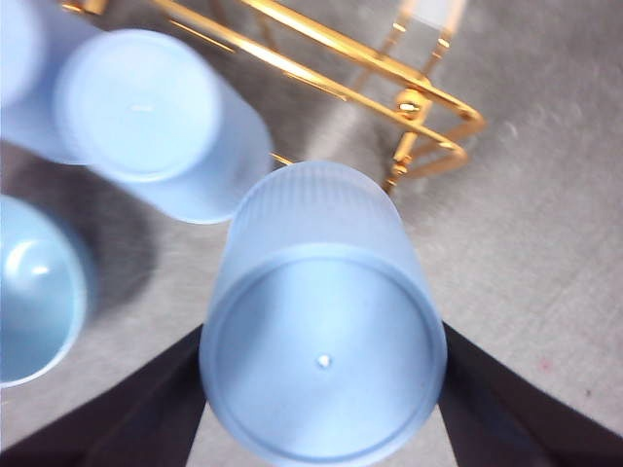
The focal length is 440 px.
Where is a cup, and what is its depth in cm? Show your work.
Position in the image: (323, 347)
Edge pixels: (209, 313), (437, 313)
Span in the image = 437 − 209 = 228 px
Physical span ≈ 4.9 cm
Depth = focal length × physical span / span in the image = 440 × 4.9 / 228 = 9.5 cm
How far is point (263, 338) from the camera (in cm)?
9.7
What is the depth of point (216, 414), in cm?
10.0
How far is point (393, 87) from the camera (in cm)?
30.0
